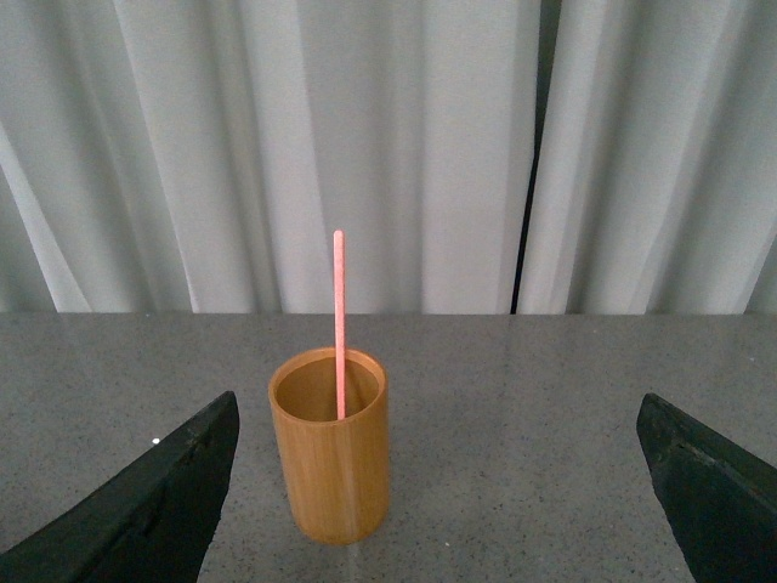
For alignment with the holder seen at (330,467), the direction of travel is left.
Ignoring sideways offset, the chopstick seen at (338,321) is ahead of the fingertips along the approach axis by 22.3 centimetres.
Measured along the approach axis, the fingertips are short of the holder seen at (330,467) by 14.2 centimetres.
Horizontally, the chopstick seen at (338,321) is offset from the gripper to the left.
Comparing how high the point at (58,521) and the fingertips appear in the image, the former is lower.
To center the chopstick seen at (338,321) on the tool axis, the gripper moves 4.6 centimetres left and 12.3 centimetres down.
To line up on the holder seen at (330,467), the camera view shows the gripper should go down.
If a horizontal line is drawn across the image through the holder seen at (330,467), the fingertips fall above it.
